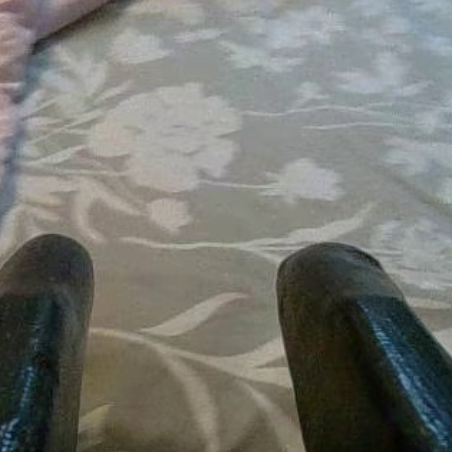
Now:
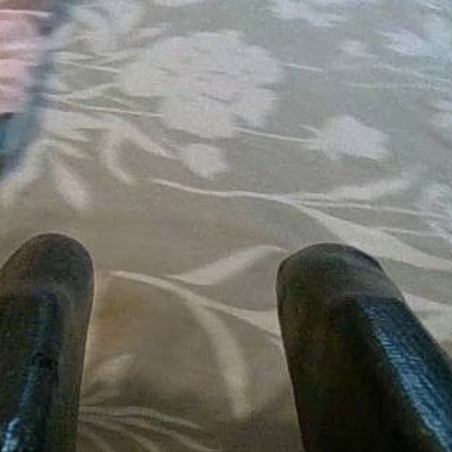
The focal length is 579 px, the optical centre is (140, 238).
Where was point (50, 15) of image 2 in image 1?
[20, 84]
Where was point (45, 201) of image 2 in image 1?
hidden
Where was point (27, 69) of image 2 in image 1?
[1, 141]
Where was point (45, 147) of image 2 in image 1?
[20, 212]
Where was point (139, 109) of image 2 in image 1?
[107, 169]
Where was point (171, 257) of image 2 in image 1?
[142, 311]
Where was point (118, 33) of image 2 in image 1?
[85, 95]
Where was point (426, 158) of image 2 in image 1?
[379, 195]
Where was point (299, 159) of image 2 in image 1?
[258, 207]
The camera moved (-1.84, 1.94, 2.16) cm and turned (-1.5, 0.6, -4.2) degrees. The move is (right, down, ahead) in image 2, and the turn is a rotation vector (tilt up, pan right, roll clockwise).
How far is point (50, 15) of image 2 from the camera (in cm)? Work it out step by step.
Same point in image 1: (20, 84)
Lens distortion: small
Corrected for the turn = (20, 84) rotated by (1.5, -0.6, 4.2) degrees = (25, 59)
Shift in y = 59 - 15 = 44 px
Pixels from centre = 59 - 238 = -179 px
Depth = (focal length * move down - pixels from centre * move ahead) / shift = (579 * 1.94 - (-179) * 2.16) / 44 = (1123.26 - (-386.64)) / 44 = 1509.9 / 44 = 34.3 cm
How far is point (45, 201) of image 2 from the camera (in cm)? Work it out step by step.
Same point in image 1: hidden, so can't triangulate
Depth by eye: about 26.9 cm
